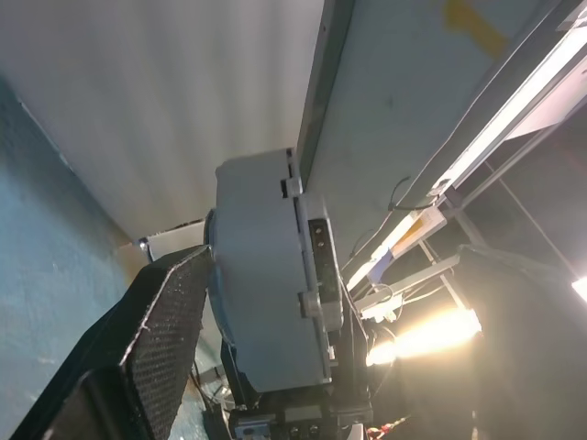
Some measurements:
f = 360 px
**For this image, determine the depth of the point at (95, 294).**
474 millimetres.

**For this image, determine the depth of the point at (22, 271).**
304 millimetres.

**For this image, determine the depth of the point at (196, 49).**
566 millimetres.

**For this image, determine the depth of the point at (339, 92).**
600 millimetres.

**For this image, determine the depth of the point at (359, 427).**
182 millimetres.

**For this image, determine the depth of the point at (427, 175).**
452 millimetres.

